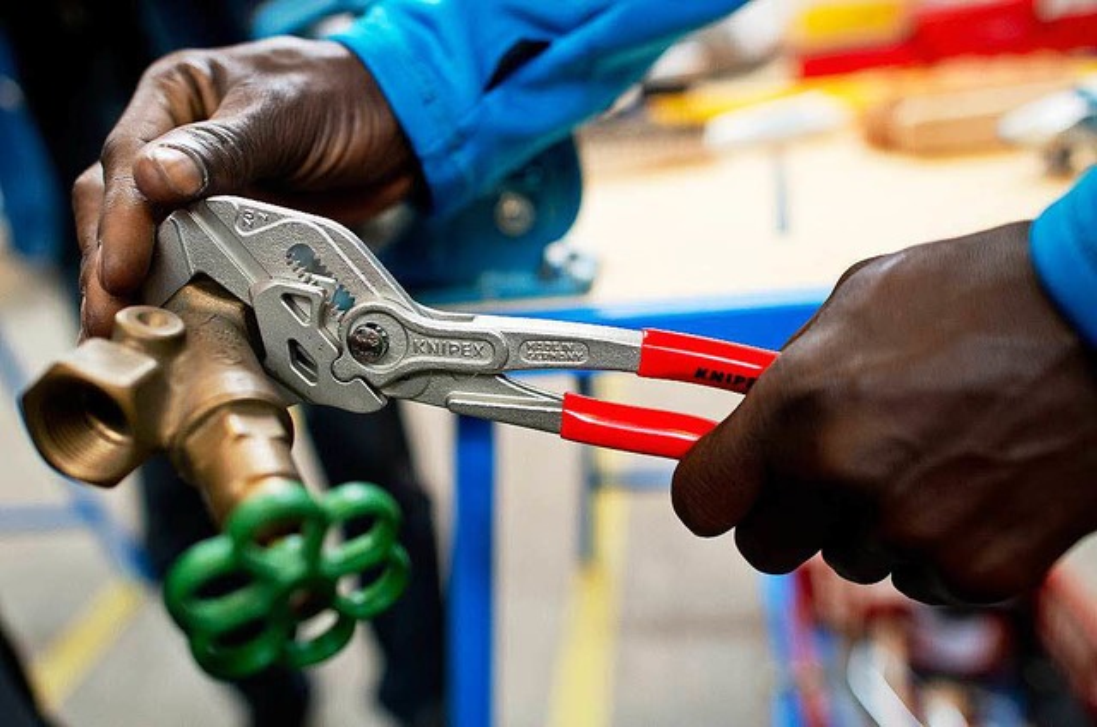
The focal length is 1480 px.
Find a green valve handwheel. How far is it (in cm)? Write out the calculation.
Position in the image: (287, 578)
Edges: (180, 628), (398, 523)
Size in the image = √((398 − 180)² + (628 − 523)²) = 242 px
True size ≈ 6.5 cm
Depth = focal length × true size ÷ size in the image = 1480 × 6.5 ÷ 242 = 39.8 cm
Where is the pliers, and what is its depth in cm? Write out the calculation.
Position in the image: (425, 345)
Edges: (153, 258), (713, 422)
Size in the image = √((713 − 153)² + (422 − 258)²) = 584 px
True size ≈ 18.8 cm
Depth = focal length × true size ÷ size in the image = 1480 × 18.8 ÷ 584 = 47.6 cm
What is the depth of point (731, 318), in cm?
59.4
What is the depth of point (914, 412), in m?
0.426
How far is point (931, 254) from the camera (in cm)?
43.8
